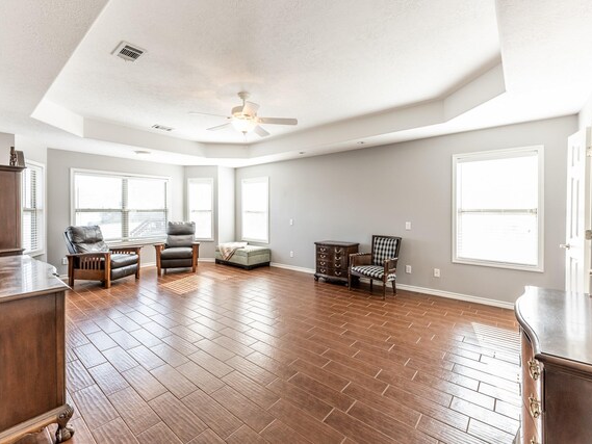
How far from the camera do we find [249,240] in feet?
24.1

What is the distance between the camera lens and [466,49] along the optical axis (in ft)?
8.54

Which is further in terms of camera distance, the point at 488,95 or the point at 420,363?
the point at 488,95

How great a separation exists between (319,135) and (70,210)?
496 centimetres

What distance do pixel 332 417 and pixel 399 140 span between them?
4106 mm

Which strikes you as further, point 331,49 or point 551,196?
point 551,196

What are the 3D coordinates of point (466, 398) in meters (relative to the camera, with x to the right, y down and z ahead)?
(1.19, 1.24, 2.02)

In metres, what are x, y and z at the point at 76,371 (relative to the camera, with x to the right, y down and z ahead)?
(-1.79, 1.22, 2.37)

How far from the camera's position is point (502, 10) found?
1655mm

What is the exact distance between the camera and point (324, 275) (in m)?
5.31

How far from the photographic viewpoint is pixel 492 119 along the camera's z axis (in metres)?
3.58

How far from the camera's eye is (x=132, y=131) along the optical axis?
5.15 metres

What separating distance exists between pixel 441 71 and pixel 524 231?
7.85ft

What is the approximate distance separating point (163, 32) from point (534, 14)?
258cm

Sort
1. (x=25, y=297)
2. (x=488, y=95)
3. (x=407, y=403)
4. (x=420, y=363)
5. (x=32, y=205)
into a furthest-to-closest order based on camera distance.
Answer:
1. (x=32, y=205)
2. (x=488, y=95)
3. (x=420, y=363)
4. (x=407, y=403)
5. (x=25, y=297)

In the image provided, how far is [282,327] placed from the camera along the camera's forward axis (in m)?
3.26

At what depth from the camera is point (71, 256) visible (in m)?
4.77

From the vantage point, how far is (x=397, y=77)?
3.16 m

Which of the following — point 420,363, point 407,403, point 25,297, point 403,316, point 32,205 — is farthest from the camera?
point 32,205

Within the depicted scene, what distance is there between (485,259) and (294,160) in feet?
13.1

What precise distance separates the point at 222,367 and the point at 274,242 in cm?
443

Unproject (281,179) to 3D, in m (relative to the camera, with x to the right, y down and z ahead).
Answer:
(-0.33, -0.97, 6.60)

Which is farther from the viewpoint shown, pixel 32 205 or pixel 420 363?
pixel 32 205
